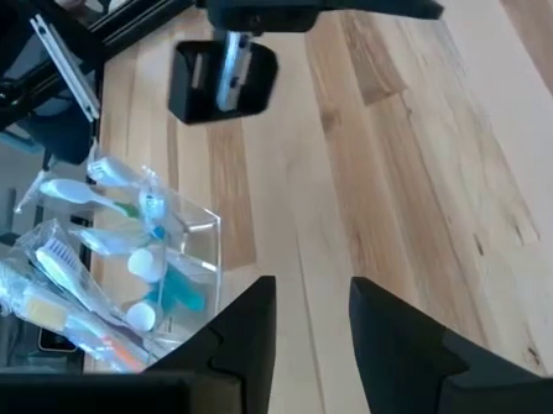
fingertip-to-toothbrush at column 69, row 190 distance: 20 cm
